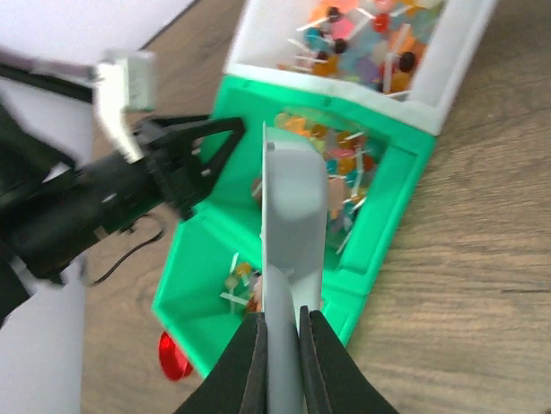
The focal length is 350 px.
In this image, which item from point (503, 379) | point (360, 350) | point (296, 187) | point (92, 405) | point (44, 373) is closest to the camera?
point (296, 187)

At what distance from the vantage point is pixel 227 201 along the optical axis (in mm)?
346

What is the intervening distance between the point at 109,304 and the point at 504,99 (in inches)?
24.27

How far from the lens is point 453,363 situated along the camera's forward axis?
0.779 feet

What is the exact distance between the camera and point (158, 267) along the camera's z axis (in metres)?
0.500

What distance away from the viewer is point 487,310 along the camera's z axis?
227mm

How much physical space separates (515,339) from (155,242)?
440 millimetres

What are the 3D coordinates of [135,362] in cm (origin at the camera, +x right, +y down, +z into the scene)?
(-20.7, 23.0, 51.7)

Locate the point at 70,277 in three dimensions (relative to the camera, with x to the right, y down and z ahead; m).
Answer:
(-0.411, 0.140, 0.698)

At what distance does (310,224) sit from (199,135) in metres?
0.193

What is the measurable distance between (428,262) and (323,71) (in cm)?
18.8

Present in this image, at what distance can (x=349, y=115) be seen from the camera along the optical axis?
22.8cm

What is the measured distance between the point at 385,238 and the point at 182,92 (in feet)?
1.259

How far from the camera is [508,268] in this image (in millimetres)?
221

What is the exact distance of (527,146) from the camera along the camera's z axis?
8.70 inches

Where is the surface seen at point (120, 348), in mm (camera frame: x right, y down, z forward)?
(-245, 225, 552)

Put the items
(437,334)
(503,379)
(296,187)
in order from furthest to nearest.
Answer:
(437,334) → (503,379) → (296,187)

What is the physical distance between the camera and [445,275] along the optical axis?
24.6 cm

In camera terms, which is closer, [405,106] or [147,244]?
[405,106]

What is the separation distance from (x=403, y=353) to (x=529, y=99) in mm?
196

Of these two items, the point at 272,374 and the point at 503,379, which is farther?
the point at 503,379

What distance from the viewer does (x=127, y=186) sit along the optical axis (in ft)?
0.883

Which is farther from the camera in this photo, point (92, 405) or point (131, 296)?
point (92, 405)
